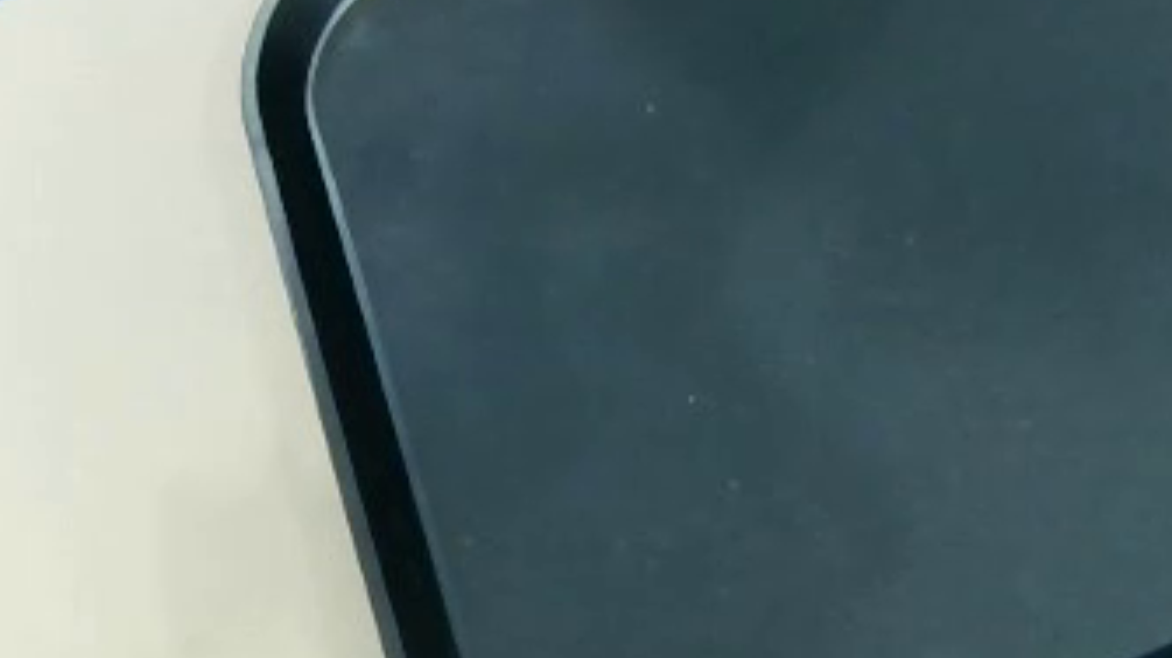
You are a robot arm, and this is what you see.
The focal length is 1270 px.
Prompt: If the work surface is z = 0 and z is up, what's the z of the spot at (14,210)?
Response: 0.0 cm

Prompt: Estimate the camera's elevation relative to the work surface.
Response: 28.5 cm

